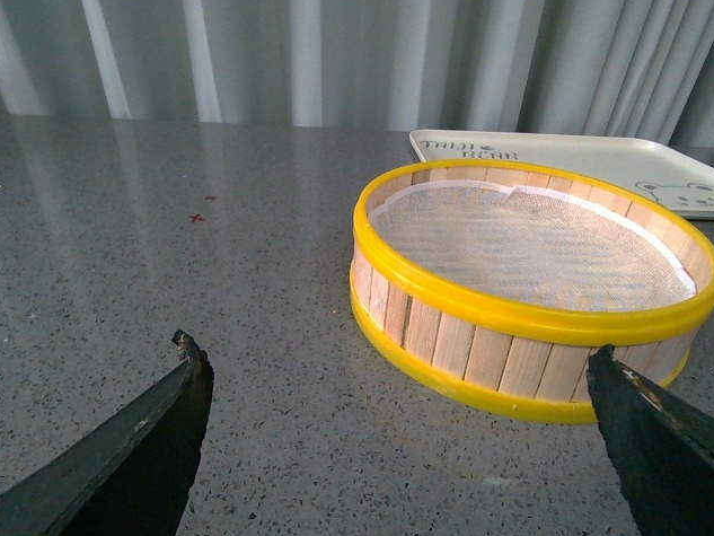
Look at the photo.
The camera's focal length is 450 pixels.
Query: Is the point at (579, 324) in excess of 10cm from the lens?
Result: yes
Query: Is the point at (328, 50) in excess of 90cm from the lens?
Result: no
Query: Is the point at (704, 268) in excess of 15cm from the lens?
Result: yes
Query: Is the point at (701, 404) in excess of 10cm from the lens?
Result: yes
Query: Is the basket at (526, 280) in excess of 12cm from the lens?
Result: yes
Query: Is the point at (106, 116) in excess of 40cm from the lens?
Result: yes
